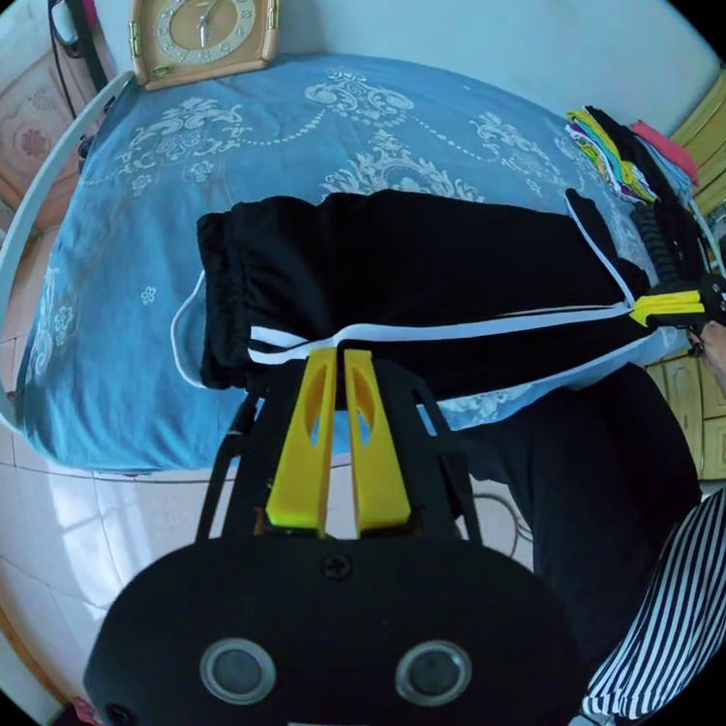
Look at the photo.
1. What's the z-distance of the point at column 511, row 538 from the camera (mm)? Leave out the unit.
880
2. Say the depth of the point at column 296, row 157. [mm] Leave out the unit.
379
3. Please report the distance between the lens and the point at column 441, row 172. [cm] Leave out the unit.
43.1
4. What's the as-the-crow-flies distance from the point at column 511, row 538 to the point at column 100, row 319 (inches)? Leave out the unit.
54.5
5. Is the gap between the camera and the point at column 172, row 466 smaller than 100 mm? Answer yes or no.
No
